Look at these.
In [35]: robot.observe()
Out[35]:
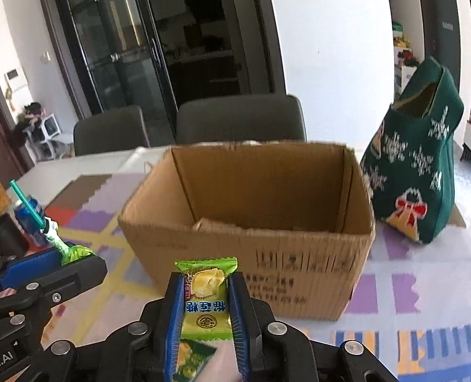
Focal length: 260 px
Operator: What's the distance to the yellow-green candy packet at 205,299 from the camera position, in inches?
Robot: 4.0 in.
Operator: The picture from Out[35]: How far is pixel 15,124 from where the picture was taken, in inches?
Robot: 62.6 in.
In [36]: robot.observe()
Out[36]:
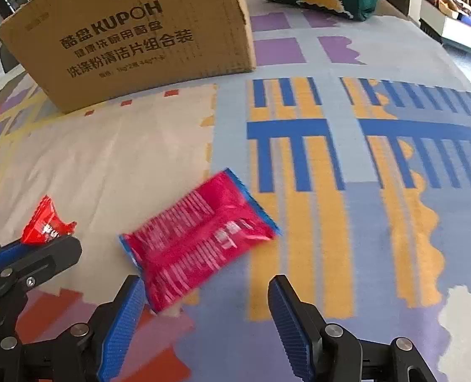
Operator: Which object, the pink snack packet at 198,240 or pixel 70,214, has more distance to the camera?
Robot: Pixel 70,214.
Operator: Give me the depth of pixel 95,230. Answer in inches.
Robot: 6.5 in.
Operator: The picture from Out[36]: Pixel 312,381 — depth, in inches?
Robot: 2.3 in.
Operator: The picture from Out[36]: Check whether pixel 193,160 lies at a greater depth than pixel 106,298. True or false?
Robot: True.
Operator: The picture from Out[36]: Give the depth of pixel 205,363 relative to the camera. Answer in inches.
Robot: 4.4 in.
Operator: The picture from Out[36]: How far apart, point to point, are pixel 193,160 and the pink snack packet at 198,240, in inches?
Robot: 2.8 in.
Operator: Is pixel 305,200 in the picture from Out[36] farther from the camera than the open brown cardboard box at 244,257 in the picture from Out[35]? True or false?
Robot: False.
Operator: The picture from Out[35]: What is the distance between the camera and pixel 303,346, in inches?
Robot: 2.5 in.
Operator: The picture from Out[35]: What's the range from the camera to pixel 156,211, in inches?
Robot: 11.9 in.
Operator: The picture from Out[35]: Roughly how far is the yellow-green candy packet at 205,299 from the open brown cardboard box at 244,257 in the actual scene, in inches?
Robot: 4.4 in.
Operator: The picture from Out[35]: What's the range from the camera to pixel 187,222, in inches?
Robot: 15.3 in.
